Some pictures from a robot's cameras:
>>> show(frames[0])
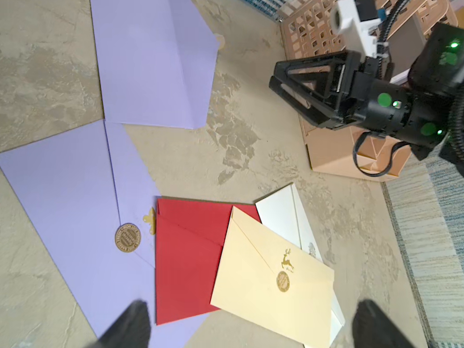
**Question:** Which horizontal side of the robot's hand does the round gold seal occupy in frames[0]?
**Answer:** left

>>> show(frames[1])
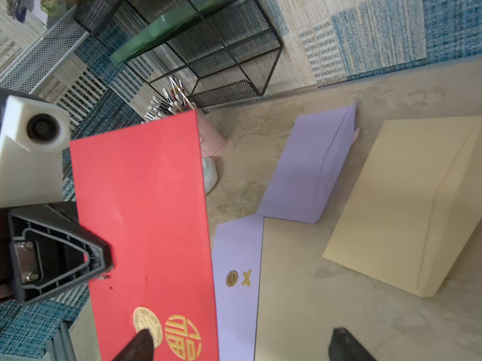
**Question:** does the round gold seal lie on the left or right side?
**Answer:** left

